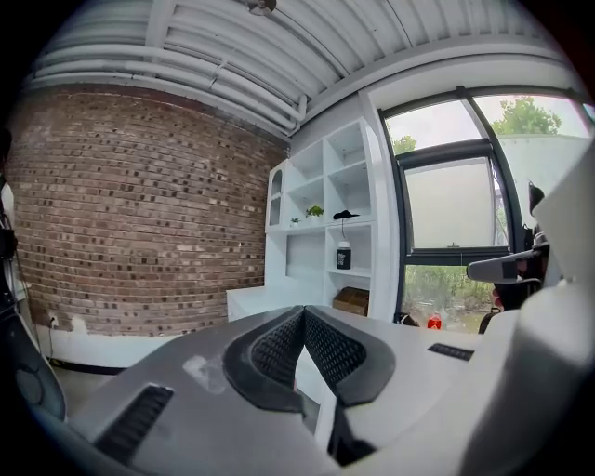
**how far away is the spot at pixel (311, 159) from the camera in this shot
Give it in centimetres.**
107 cm

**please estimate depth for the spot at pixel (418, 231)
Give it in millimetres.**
922 mm

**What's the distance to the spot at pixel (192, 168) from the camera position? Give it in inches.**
37 in

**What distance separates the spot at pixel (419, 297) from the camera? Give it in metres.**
0.84 m

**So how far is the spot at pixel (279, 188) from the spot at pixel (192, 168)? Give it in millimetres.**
766 mm

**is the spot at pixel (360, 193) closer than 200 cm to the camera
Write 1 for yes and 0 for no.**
1

